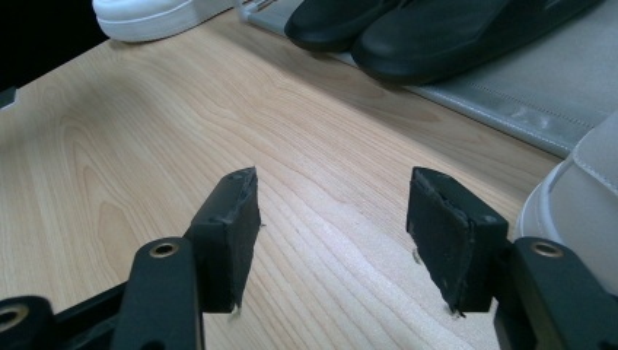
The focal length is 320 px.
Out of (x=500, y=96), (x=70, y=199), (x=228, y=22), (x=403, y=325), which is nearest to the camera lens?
(x=403, y=325)

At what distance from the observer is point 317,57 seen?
31.3 centimetres

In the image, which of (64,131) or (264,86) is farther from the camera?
(64,131)

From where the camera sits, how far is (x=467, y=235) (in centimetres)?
7.0

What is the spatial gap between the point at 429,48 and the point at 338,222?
14.0cm

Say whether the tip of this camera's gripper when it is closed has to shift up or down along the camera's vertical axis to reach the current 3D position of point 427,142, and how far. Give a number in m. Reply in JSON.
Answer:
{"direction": "up", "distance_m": 0.029}

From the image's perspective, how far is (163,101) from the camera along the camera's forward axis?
32.7 centimetres

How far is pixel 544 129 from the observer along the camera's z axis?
19.7 cm

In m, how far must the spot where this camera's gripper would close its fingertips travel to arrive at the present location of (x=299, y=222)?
0.09

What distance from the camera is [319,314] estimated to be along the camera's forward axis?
165 mm

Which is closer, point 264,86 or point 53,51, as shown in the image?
point 264,86

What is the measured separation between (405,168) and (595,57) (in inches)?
6.43

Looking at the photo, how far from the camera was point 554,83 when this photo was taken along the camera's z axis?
0.22 m

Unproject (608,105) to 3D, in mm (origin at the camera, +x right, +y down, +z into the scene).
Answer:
(189, -43, 198)

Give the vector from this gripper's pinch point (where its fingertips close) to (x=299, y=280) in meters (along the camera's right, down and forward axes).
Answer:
(-0.014, 0.053, 0.067)

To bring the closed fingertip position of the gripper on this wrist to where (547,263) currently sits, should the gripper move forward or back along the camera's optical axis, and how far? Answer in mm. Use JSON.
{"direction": "back", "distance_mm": 49}

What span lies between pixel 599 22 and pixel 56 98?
0.56m

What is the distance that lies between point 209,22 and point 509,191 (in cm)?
40.6

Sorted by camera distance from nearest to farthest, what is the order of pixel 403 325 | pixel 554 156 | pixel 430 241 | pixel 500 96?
1. pixel 430 241
2. pixel 403 325
3. pixel 554 156
4. pixel 500 96

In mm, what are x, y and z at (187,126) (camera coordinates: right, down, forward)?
(-111, -45, 292)

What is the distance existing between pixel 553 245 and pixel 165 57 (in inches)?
16.74

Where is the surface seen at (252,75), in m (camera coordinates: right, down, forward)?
(-0.056, -0.100, 0.319)

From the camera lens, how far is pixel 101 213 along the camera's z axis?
24.7 centimetres

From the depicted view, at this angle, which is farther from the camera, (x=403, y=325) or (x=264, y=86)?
(x=264, y=86)

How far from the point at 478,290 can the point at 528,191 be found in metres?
0.14

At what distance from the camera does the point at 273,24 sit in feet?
1.18

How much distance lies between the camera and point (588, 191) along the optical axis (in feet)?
0.36
